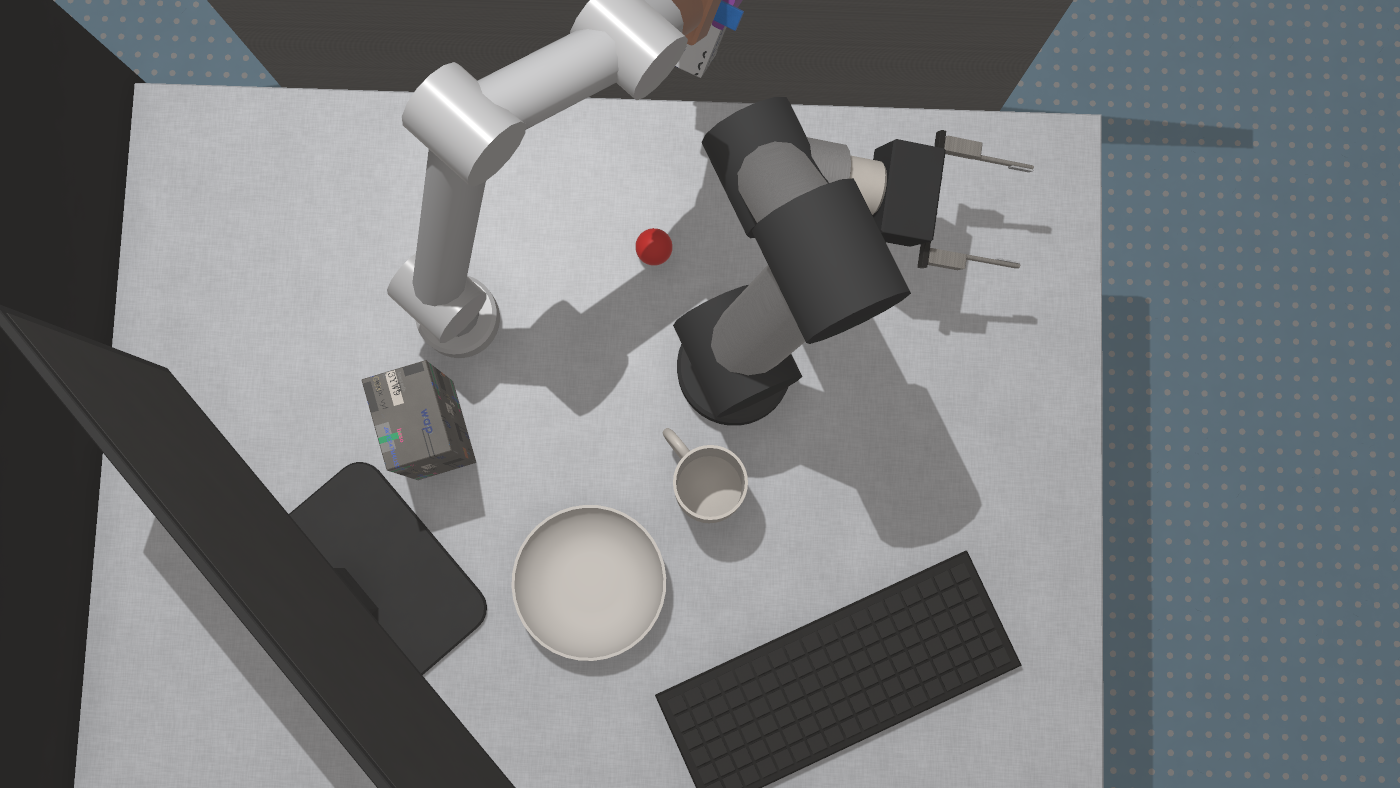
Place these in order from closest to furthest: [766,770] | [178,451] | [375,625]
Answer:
[178,451], [375,625], [766,770]

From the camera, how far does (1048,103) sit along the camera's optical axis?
215.6 centimetres

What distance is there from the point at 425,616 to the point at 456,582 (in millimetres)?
47

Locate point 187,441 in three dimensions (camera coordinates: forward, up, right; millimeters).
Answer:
(1230, -42, -453)

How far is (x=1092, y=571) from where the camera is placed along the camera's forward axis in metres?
1.466

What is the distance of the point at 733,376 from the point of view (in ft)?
4.321

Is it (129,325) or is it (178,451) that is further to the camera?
(129,325)

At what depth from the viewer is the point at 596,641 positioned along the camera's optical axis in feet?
4.722

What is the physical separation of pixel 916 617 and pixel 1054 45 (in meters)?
1.109

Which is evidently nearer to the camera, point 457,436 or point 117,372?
point 117,372

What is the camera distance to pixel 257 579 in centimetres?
109.6

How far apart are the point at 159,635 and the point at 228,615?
7.4 centimetres

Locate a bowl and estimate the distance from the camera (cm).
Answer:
(588, 582), 145.9 cm

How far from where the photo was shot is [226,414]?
148.3 cm

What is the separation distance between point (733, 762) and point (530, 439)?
1.301 feet

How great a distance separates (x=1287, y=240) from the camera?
2130 millimetres

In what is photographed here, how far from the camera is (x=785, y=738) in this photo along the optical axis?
1430mm

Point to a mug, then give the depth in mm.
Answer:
(707, 480), 1472 mm

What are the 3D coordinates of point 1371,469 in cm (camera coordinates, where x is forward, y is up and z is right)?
(208.7, -11.3, 100.6)
